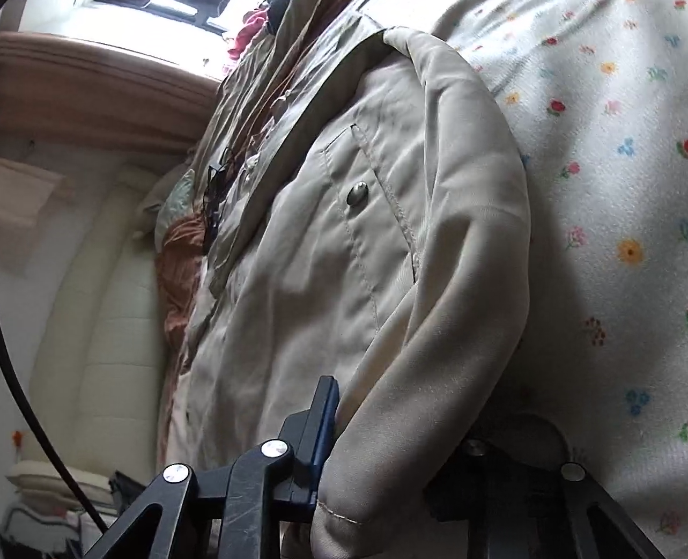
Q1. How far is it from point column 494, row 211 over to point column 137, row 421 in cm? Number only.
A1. 139.6

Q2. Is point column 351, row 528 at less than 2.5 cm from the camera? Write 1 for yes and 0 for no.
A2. 0

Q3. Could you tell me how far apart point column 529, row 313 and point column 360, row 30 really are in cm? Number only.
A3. 42.5

